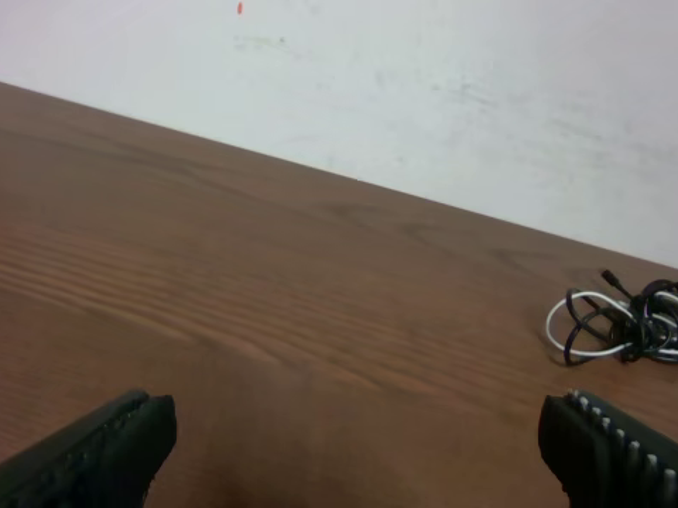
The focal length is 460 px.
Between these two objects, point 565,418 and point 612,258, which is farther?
point 612,258

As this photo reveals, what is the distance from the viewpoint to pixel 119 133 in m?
0.571

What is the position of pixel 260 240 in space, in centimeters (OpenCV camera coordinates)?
(-7.5, -1.3, 44.5)

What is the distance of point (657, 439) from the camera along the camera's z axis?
0.068 meters

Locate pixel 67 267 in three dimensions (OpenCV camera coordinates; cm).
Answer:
(-20.6, 1.0, 35.6)

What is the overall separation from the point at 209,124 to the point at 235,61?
0.091 metres

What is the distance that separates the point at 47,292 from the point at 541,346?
0.399m

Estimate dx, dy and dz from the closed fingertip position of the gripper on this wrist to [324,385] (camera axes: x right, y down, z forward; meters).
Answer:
(-0.013, 0.056, 0.219)

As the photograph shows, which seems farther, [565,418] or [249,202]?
[249,202]

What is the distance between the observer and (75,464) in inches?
2.73

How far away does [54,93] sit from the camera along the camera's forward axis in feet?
2.024

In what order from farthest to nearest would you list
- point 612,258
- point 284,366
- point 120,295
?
point 612,258, point 120,295, point 284,366

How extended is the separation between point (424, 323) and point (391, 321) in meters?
0.030

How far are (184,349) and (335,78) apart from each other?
38.4 centimetres

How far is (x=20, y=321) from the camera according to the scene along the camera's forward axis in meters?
0.304

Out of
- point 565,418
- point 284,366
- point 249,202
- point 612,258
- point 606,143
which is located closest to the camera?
point 565,418

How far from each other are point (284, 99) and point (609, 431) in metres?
0.564

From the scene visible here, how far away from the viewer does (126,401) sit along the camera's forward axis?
0.282 ft

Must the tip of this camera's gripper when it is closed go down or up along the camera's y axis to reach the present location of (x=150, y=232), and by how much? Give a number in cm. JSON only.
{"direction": "up", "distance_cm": 5.3}

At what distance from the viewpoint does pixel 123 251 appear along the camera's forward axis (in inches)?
15.18

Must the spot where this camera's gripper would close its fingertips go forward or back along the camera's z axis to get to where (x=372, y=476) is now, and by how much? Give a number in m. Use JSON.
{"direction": "forward", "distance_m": 0.171}

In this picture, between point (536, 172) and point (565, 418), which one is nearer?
point (565, 418)

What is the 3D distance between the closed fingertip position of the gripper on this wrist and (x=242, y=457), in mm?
192

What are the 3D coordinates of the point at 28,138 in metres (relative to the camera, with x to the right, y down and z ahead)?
(-0.335, -0.125, 0.508)

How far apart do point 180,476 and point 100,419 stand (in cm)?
19.3

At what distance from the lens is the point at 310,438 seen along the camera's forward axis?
279 mm

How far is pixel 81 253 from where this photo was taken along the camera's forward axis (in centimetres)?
37.2
